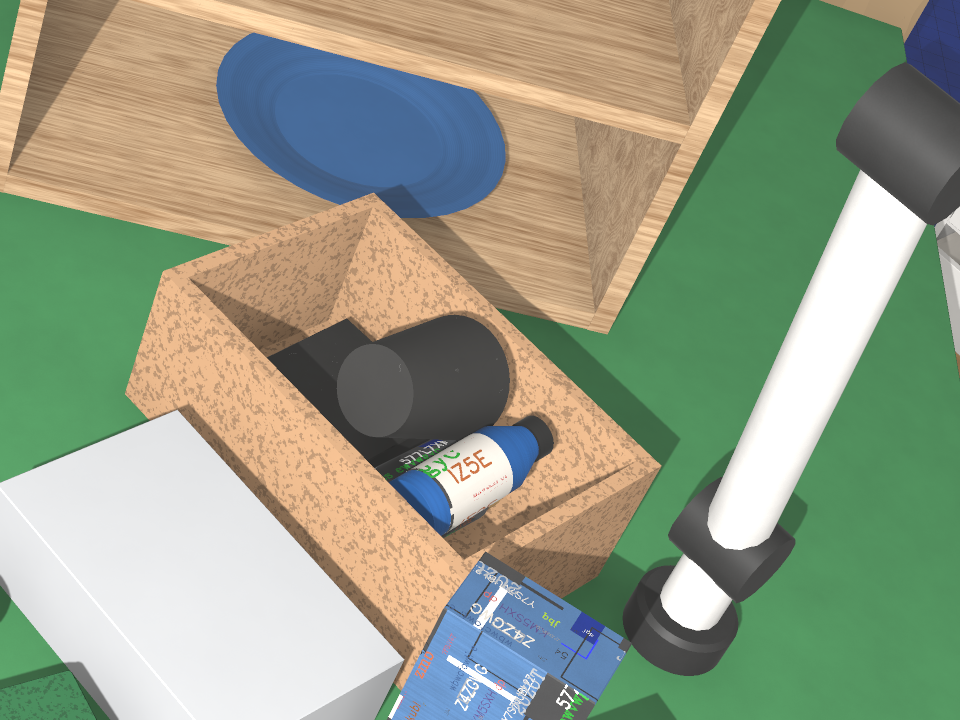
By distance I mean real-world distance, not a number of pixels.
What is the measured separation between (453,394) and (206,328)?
16.9 cm

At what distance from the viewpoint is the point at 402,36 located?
1478mm

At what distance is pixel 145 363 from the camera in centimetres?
140.9

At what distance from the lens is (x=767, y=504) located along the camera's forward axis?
1303 millimetres

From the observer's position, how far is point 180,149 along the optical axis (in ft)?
5.320

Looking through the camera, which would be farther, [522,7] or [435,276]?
[522,7]

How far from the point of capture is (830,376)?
119.1 centimetres

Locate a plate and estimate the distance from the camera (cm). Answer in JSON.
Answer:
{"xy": [360, 128], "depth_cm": 171.3}

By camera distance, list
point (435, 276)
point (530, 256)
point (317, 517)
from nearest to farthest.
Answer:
1. point (317, 517)
2. point (435, 276)
3. point (530, 256)

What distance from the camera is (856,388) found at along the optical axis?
5.653 feet

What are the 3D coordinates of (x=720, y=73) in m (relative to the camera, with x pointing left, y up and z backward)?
(-0.175, 0.209, -1.488)

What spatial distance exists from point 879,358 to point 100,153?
68.3cm

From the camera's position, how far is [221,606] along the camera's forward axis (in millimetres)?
1239

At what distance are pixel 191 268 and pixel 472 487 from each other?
0.241 m

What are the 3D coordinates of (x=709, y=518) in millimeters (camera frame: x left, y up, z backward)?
(-152, -105, -1353)

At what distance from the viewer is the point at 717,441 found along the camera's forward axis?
161.4 centimetres

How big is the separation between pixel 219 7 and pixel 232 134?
0.231 meters

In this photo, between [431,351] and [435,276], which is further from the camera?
[435,276]
